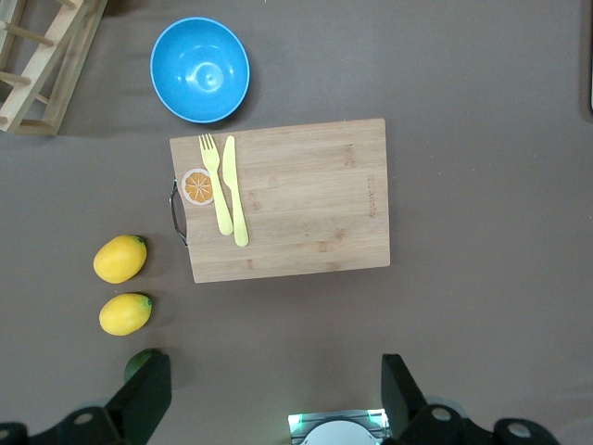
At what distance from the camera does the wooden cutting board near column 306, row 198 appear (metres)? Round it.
Roughly 0.57 metres from the viewpoint.
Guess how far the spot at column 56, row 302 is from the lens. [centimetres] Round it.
It's 62 centimetres away.
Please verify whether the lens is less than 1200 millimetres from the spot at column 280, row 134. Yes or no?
yes
